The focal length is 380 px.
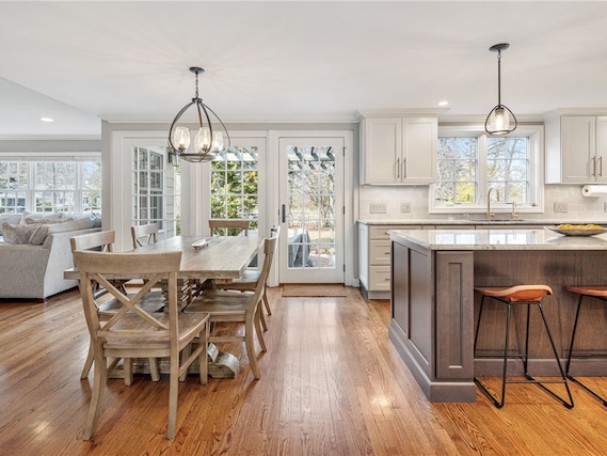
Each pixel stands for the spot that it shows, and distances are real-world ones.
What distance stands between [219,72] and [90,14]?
1107 millimetres

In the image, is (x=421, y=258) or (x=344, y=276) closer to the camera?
(x=421, y=258)

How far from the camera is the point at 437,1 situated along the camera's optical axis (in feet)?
7.13

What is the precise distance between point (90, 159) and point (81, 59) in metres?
4.50

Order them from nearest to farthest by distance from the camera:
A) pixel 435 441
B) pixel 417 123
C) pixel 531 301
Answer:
pixel 435 441, pixel 531 301, pixel 417 123

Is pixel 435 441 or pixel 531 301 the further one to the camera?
pixel 531 301

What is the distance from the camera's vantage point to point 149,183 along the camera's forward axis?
506 cm

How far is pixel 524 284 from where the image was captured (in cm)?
234

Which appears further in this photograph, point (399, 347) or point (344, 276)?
point (344, 276)

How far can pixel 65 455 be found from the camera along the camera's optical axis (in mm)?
1593

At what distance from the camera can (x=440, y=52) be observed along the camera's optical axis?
2.88m

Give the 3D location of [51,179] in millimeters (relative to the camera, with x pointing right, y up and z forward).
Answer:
(-4633, 884, 6989)

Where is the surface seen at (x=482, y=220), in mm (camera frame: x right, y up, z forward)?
(2194, 92, 4715)

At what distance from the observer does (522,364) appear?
234cm

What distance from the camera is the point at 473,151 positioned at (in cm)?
505

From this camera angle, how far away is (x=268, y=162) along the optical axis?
16.2 feet

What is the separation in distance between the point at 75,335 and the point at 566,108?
560 centimetres

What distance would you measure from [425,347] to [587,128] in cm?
400

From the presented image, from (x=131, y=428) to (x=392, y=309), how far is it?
6.49 feet

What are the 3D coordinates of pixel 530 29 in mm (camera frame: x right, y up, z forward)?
(1478, 1291, 2509)

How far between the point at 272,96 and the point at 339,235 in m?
1.94

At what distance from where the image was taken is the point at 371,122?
455cm

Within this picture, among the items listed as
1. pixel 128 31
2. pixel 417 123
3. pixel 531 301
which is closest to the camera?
pixel 531 301
